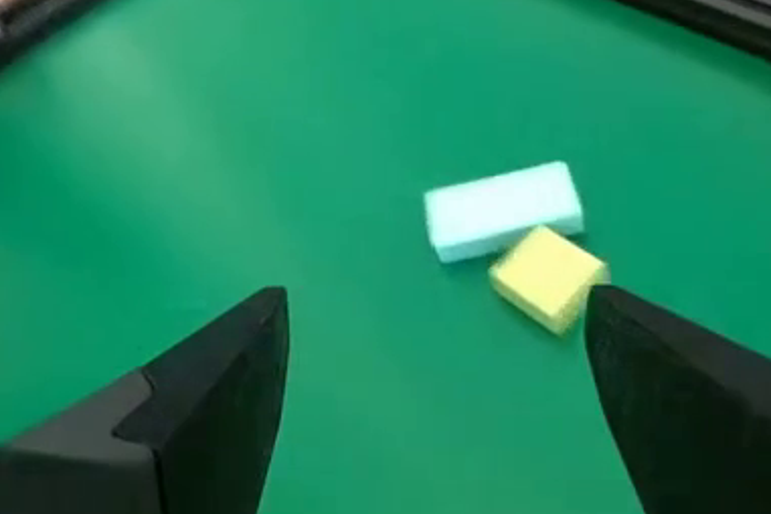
<question>Tell me the gap between the fingertips and the small yellow-green square block. No need to be exact.</question>
<answer>148 mm</answer>
